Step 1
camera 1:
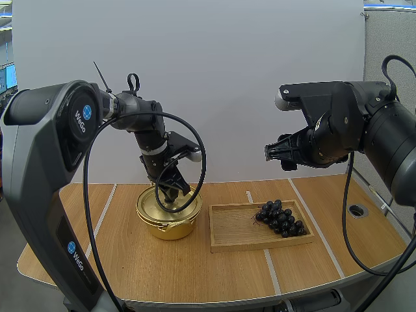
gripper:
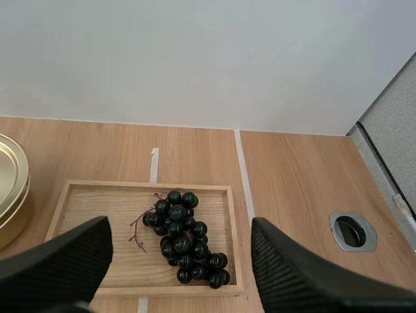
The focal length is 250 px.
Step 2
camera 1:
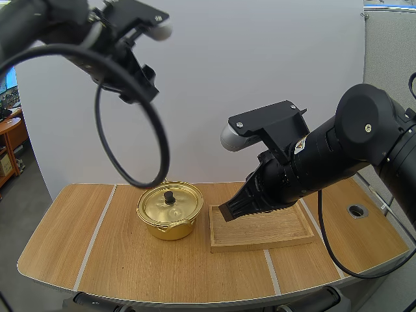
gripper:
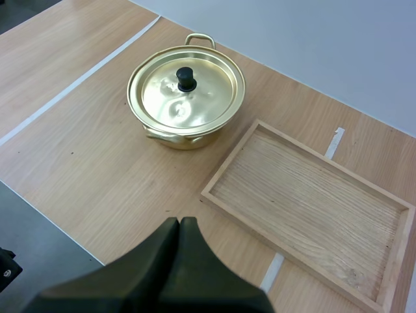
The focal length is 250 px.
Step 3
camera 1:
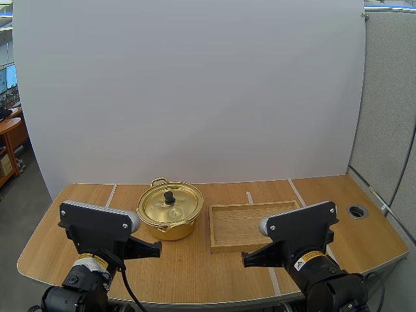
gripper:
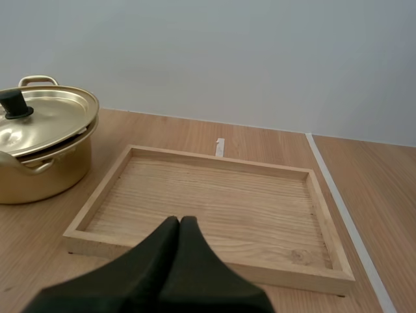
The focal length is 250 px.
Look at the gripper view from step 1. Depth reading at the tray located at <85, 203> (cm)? 38.3
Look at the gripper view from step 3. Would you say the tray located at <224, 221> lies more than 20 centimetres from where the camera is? yes
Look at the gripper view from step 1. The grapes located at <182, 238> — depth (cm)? 32.2
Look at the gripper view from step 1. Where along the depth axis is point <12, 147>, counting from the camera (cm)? 34.2
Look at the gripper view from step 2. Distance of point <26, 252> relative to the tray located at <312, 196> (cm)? 108.4
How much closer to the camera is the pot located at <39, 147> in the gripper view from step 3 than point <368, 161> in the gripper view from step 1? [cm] 27.9
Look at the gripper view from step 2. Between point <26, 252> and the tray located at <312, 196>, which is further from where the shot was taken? point <26, 252>
